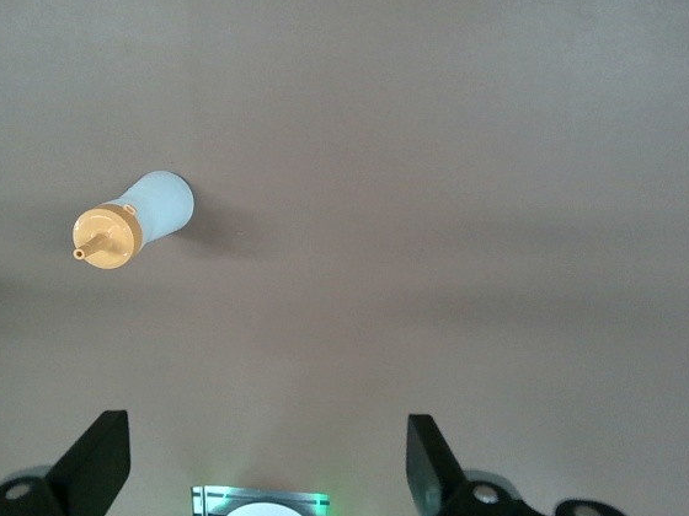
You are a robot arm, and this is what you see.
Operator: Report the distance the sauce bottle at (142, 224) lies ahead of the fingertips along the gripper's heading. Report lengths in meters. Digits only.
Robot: 0.262
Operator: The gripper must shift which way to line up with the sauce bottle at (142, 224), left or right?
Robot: left
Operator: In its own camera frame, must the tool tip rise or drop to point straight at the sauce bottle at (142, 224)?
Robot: up
